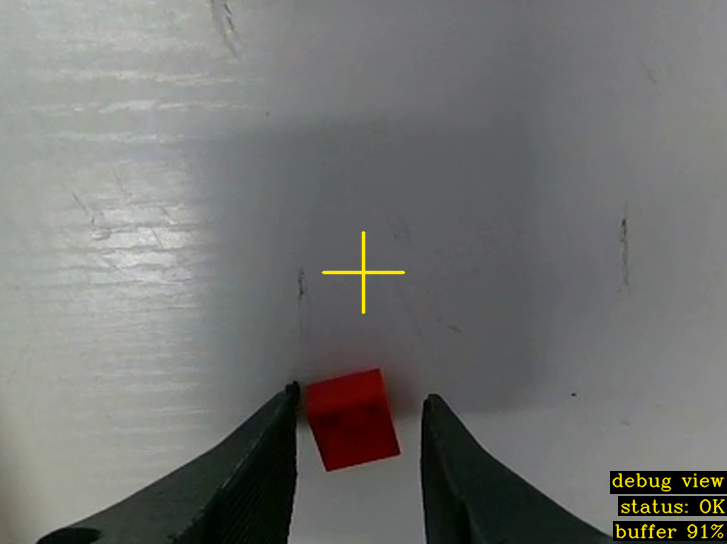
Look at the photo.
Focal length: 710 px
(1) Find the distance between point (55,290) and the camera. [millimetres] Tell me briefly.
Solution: I'd say 138 millimetres.
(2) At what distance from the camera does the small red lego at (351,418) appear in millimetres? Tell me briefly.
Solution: 144 millimetres.
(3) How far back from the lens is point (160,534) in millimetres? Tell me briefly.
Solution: 75 millimetres, roughly.
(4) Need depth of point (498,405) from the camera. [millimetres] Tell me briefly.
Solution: About 154 millimetres.
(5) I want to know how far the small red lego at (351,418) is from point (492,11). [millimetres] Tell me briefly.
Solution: My estimate is 81 millimetres.
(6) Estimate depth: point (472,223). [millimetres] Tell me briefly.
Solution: Roughly 136 millimetres.
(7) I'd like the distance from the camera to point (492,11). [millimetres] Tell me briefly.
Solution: Close to 120 millimetres.
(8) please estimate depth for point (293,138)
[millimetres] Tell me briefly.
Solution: 127 millimetres.
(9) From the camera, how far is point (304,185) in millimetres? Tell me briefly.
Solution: 131 millimetres from the camera.
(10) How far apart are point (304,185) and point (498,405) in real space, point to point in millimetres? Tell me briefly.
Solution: Around 65 millimetres.
